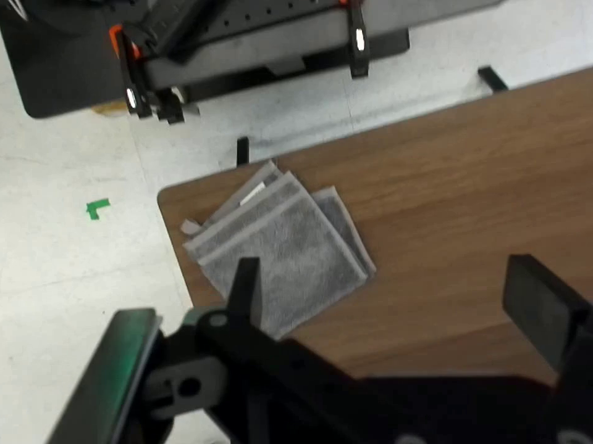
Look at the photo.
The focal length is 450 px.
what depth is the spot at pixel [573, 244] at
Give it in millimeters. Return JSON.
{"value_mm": 528}

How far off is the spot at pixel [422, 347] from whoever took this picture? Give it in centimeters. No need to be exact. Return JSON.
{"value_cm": 57}

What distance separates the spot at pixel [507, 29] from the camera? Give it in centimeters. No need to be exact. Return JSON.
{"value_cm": 115}

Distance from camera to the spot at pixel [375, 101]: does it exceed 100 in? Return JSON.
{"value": false}

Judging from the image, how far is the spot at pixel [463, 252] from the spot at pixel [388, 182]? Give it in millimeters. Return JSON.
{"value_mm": 125}

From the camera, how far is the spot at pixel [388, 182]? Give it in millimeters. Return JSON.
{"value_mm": 535}

